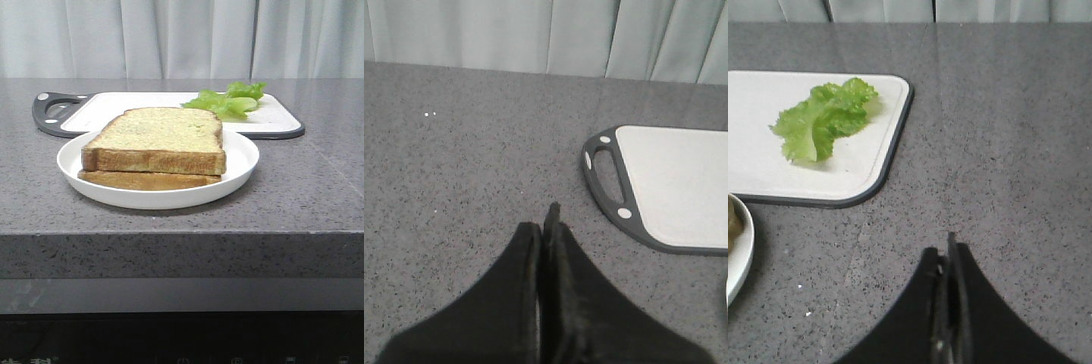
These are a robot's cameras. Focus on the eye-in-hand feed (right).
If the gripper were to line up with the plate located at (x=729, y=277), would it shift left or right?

left

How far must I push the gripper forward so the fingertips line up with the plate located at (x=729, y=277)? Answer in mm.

170

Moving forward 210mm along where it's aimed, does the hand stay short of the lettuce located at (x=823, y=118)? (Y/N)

Y.

